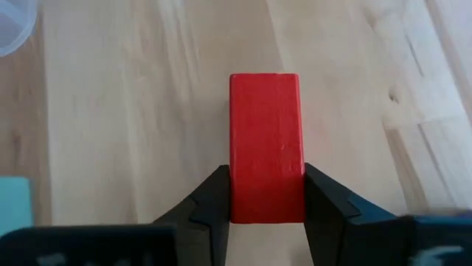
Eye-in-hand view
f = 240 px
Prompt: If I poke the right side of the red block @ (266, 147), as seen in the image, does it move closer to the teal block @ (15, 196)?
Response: Yes

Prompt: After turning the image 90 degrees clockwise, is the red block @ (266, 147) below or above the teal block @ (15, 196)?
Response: Below

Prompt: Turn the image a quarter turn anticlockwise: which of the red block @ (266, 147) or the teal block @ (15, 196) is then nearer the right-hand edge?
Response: The teal block

